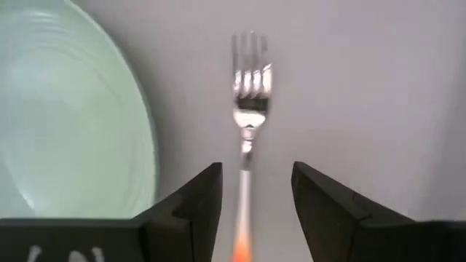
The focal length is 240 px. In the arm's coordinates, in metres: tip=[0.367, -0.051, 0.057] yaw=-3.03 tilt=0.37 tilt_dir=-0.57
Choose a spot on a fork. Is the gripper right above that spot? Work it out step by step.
Fork: at (250, 94)
Going straight down, the gripper lands at: (277, 148)
Error right in the image ≈ -0.019 m
Error up in the image ≈ 0.038 m
Image right, in the arm's axes = (cos(yaw), sin(yaw)) = (cos(-3.03), sin(-3.03)) = (-0.994, -0.111)
Image up, in the arm's axes = (-sin(yaw), cos(yaw)) = (0.111, -0.994)
Move = error right × image right + error up × image up = -0.019 × (-0.994, -0.111) + 0.038 × (0.111, -0.994) = (0.023, -0.036) m
Goal = tip + move = (0.367, -0.051) + (0.023, -0.036) = (0.390, -0.087) m
Length of the move = √(0.023² + (-0.036)²) = 0.043 m
Lined up (within 0.02 m)? 0.043 ≥ 0.02, so no
